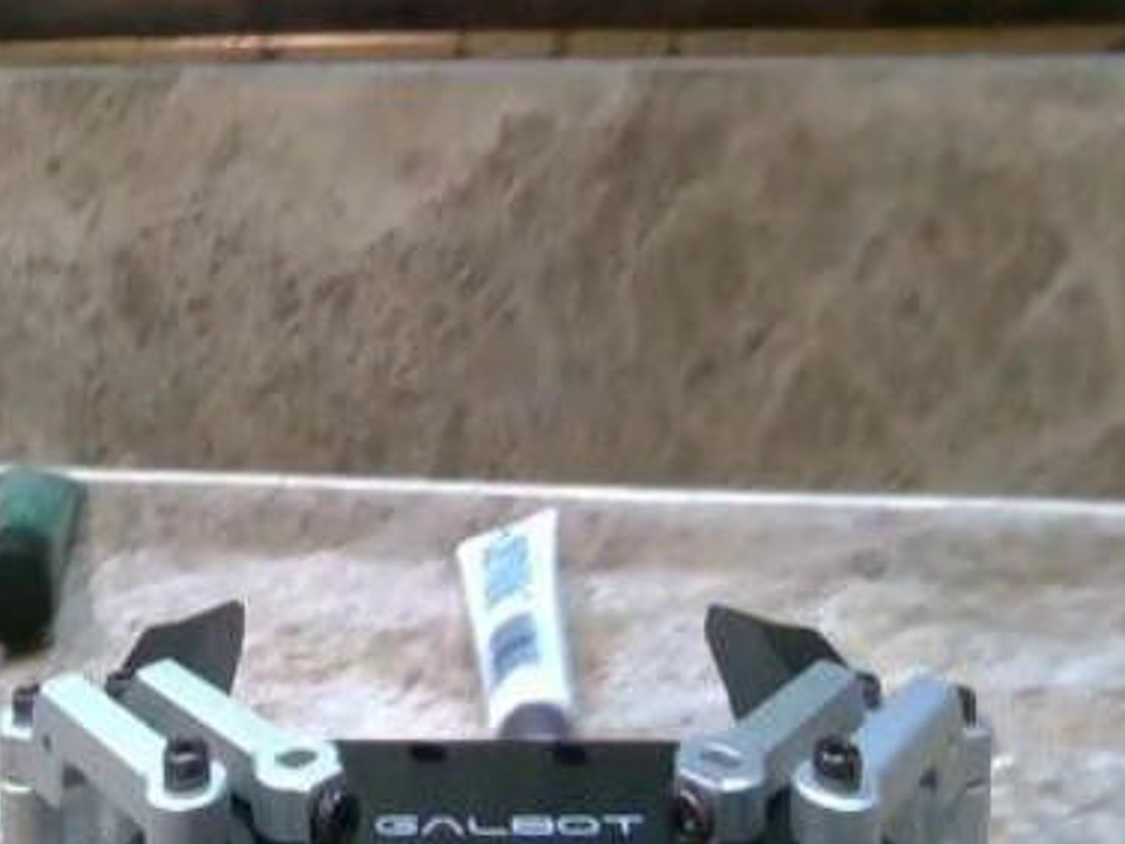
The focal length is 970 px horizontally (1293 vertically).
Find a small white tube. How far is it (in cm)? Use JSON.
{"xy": [514, 621], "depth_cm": 26.8}
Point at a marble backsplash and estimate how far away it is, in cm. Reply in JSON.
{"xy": [419, 269], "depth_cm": 36.6}
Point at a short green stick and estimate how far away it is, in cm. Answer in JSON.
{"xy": [25, 550], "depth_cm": 29.5}
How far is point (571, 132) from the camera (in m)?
0.35
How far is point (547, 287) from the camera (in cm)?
36.3
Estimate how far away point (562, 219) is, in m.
0.36
